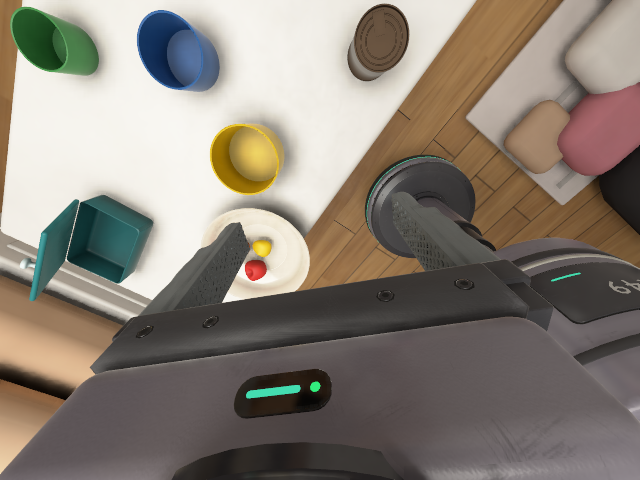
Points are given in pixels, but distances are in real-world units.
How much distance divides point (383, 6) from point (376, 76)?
0.082 meters

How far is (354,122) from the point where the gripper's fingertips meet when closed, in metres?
0.325

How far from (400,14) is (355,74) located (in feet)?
0.347

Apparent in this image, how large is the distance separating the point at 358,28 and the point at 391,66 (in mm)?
59

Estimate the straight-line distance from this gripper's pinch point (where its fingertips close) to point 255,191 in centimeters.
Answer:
26.8

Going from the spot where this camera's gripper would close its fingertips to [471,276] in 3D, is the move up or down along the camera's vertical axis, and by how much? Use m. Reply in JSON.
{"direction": "down", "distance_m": 0.023}

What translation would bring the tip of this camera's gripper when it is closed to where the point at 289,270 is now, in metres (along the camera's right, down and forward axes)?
(-0.067, 0.081, 0.376)

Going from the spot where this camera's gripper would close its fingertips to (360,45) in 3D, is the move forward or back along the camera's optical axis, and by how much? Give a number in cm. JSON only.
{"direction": "forward", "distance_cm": 12.7}

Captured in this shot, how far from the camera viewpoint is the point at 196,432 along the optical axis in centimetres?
4.5

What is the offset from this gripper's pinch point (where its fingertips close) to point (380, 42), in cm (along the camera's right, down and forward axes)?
(7.8, -23.4, 12.6)

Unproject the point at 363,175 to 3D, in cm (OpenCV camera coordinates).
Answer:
(20.8, -30.8, 119.2)

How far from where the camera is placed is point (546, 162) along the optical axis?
3.411ft

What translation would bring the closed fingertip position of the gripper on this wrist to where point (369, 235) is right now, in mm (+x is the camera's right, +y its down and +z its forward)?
(267, -11, 1149)

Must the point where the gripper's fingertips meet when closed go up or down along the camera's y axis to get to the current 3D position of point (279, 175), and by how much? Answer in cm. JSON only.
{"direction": "up", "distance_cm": 11.2}

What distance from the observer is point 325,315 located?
6.6 cm

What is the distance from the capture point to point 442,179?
3.044ft

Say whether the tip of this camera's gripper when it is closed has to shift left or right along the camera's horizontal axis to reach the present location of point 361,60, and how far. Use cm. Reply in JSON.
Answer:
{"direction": "right", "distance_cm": 5.5}

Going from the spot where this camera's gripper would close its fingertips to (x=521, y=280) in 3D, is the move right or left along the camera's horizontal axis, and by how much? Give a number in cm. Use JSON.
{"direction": "right", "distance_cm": 6.5}

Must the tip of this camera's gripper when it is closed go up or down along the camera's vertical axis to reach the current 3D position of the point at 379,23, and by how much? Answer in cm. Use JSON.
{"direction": "up", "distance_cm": 24.9}

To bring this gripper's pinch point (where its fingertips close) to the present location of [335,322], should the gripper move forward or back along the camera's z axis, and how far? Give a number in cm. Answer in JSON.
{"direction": "back", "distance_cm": 12.3}
